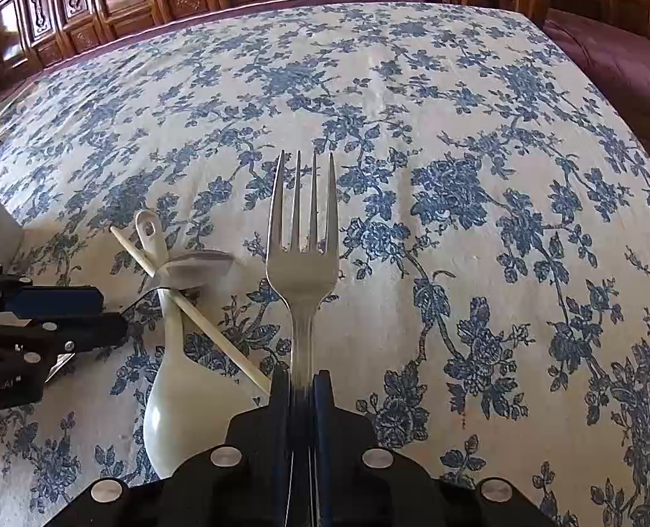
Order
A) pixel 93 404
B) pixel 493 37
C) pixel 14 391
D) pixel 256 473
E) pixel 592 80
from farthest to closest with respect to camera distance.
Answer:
pixel 592 80 → pixel 493 37 → pixel 93 404 → pixel 14 391 → pixel 256 473

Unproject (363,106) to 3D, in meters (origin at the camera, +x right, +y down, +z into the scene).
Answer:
(0.032, -0.127, 0.291)

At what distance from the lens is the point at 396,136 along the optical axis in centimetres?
26.0

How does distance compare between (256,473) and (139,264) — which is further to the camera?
(139,264)

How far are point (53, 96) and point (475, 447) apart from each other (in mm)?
723

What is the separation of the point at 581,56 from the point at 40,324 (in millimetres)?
862

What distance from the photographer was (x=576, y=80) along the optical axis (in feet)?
1.03

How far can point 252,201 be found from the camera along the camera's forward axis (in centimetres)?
23.6

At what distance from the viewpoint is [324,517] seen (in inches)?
2.56

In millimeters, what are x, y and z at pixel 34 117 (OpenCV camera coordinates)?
(-449, -241, 444)

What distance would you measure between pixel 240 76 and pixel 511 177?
0.926 feet

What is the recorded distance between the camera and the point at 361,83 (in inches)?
12.51

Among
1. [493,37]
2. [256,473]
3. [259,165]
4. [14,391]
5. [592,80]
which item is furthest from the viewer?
[592,80]

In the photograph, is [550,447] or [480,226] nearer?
[550,447]

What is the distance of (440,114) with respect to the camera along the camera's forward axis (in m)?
0.28

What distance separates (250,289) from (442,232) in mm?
108

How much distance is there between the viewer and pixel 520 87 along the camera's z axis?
300 mm

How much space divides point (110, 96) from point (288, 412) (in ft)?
1.57

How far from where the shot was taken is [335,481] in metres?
0.07

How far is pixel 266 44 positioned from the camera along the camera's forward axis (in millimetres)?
415

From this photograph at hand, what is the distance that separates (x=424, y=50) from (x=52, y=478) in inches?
18.70

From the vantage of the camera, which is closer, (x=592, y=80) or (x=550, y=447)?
(x=550, y=447)

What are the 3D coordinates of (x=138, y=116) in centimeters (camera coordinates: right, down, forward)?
(-18.9, -15.6, 34.3)
